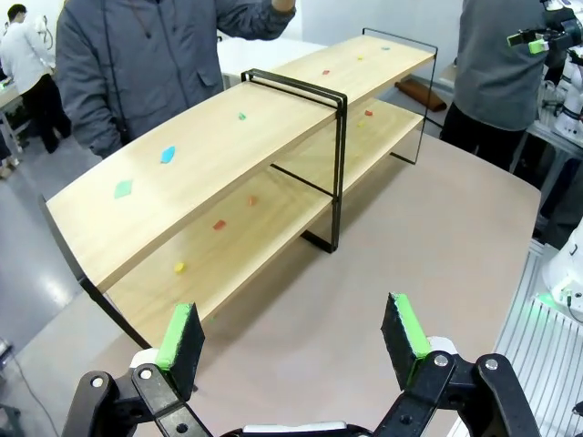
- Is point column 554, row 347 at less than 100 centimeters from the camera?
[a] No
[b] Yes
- b
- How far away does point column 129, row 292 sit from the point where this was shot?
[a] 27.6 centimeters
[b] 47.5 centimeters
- b
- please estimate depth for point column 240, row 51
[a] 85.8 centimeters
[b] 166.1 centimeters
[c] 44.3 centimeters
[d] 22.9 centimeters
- b
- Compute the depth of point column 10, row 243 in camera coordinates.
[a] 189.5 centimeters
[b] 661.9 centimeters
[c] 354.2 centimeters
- a
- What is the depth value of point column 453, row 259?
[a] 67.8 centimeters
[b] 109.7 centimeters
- a
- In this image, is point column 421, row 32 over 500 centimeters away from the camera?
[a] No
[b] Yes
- a
